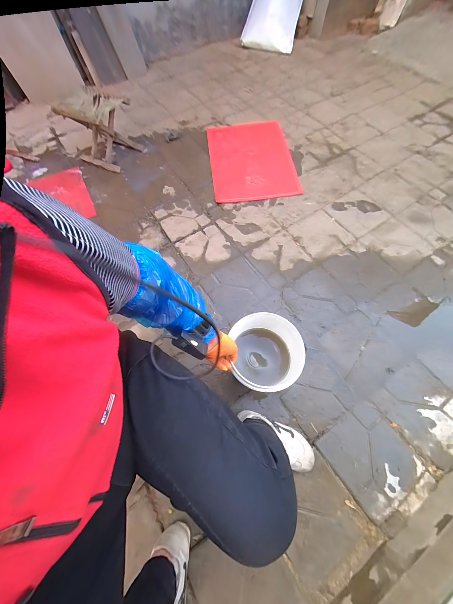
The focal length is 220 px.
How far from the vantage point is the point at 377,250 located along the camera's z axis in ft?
3.108

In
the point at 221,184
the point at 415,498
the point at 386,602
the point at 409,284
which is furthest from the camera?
the point at 221,184

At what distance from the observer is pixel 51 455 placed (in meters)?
0.154

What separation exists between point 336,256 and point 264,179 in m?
0.521

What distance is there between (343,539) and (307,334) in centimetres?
55.6

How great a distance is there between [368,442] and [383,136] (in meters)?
1.519

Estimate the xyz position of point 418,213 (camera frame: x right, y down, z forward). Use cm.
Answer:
(88.3, -40.6, 101.9)

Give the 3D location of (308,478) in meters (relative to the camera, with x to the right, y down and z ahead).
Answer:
(0.234, 0.504, 0.633)

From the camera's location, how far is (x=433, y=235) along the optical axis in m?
0.985

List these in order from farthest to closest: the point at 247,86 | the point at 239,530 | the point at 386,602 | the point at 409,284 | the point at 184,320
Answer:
the point at 247,86
the point at 409,284
the point at 386,602
the point at 184,320
the point at 239,530

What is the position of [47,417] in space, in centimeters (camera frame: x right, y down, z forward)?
(-12.3, 7.9, 15.3)

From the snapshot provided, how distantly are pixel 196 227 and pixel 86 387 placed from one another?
956mm

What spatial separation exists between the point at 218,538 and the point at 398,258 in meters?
1.092

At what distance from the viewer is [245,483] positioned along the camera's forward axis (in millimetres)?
290

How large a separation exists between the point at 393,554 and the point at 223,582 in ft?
1.366

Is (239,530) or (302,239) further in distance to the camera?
(302,239)

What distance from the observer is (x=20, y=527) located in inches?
5.38

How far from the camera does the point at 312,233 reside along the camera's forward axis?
1.001m

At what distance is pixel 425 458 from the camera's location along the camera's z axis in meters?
0.641

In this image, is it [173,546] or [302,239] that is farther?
[302,239]

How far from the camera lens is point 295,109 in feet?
4.618

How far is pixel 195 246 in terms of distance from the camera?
1.003m

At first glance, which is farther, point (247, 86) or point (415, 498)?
point (247, 86)
